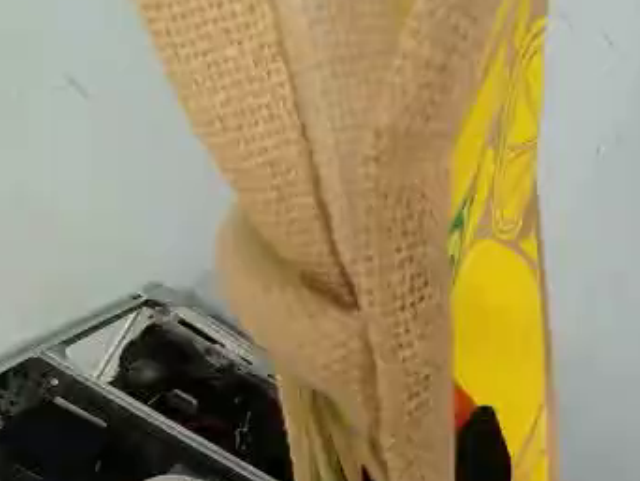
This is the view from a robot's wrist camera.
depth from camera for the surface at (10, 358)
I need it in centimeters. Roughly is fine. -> 51cm
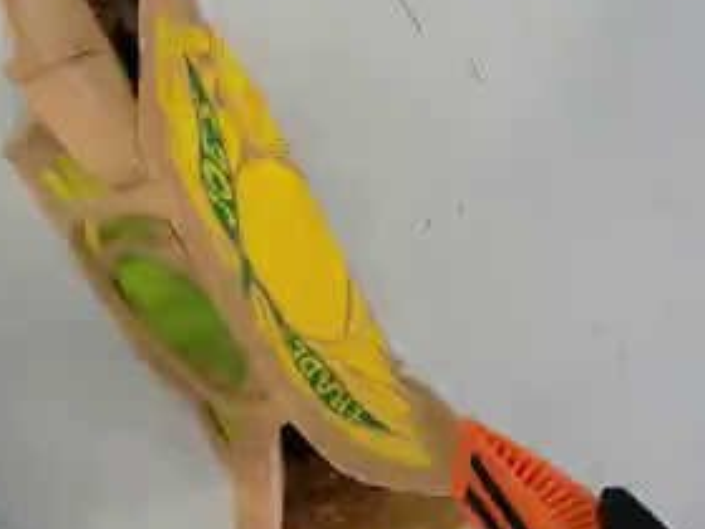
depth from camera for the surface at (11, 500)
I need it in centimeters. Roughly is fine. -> 60cm
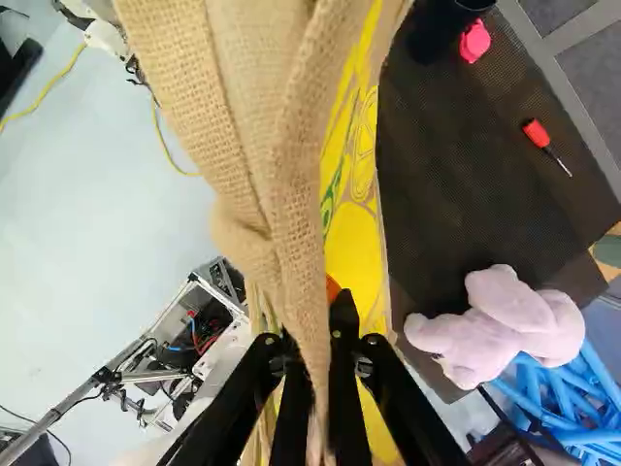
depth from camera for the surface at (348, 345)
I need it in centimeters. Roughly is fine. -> 12cm
